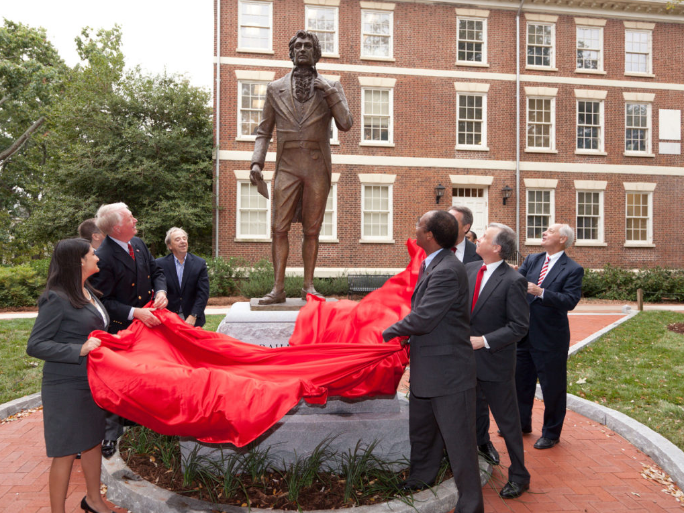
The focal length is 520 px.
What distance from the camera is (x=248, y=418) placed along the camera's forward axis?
330 cm

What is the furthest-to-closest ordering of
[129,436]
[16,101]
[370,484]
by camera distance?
1. [16,101]
2. [129,436]
3. [370,484]

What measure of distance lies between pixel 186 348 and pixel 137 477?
46.7 inches

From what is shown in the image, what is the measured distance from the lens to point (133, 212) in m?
20.0

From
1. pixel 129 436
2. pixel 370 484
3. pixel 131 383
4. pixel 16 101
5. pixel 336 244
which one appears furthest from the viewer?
pixel 16 101

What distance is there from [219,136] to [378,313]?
1691 centimetres

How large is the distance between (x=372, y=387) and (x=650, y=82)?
25.1 m

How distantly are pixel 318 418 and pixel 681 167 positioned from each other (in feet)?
82.5

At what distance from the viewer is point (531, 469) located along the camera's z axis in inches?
194

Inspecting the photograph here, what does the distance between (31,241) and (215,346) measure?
21.0 m

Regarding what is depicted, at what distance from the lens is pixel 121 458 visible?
4582 millimetres

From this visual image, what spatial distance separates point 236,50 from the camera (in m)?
19.8

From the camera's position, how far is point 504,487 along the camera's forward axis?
173 inches

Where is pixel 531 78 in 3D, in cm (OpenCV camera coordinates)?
(804, -756, 2211)

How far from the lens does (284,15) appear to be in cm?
2023

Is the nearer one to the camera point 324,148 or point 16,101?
point 324,148

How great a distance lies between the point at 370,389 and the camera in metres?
4.06

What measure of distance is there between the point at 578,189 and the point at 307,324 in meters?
21.1

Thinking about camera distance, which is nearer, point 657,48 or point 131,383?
point 131,383

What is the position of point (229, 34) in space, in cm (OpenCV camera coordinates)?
(-435, -859, 1984)

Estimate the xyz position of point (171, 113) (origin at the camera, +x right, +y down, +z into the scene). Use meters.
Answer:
(-6.86, -5.74, 20.53)

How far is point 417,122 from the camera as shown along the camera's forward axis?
69.1ft

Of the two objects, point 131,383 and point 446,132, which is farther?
point 446,132
